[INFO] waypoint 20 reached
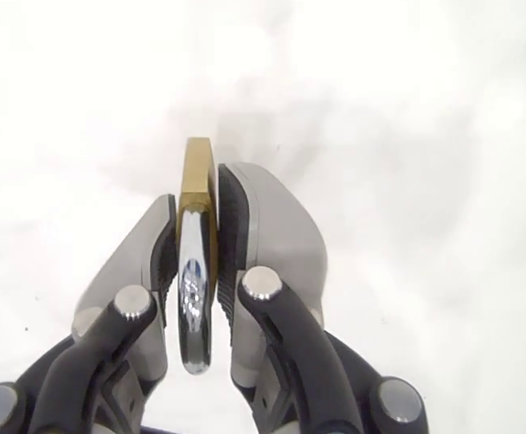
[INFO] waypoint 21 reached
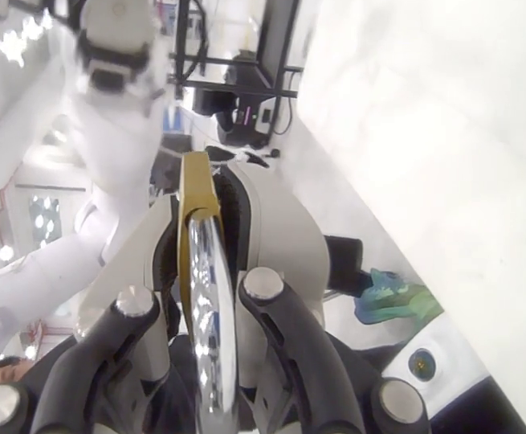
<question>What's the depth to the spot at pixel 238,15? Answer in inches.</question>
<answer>Roughly 144.3 inches.</answer>
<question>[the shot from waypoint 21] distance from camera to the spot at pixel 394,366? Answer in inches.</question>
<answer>Roughly 28.2 inches.</answer>
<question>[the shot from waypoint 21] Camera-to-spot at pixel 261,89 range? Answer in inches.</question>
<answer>Roughly 61.0 inches.</answer>
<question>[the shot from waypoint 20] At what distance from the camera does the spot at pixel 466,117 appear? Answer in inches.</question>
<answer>Roughly 5.3 inches.</answer>
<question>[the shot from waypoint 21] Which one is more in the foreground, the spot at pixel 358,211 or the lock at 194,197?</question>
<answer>The lock at 194,197.</answer>
